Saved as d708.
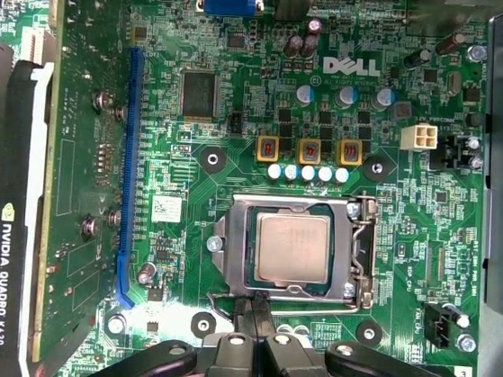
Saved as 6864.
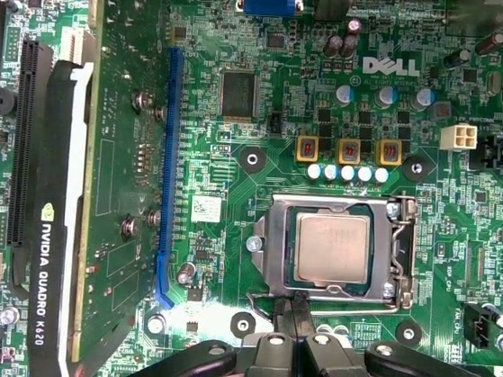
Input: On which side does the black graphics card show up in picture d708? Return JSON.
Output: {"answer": "left"}
